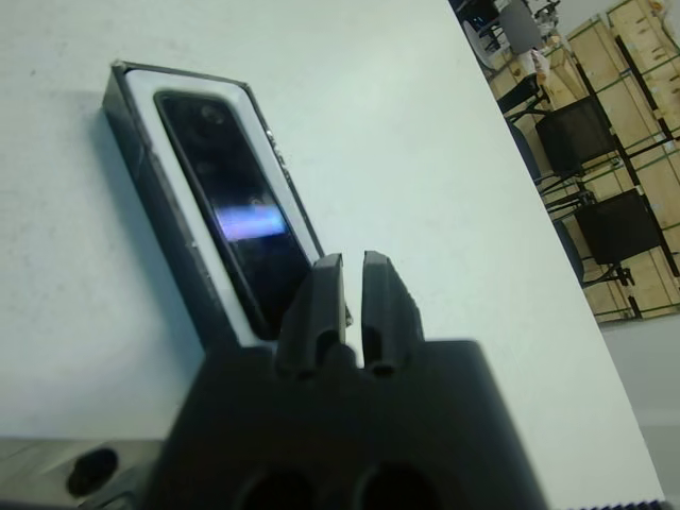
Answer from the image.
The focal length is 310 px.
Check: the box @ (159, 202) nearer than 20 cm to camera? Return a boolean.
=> True
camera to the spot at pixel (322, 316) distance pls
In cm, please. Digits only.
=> 8.3
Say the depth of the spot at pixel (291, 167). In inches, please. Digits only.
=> 6.3
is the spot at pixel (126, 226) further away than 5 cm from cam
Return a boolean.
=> True
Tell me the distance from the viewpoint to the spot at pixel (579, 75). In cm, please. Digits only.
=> 226.0
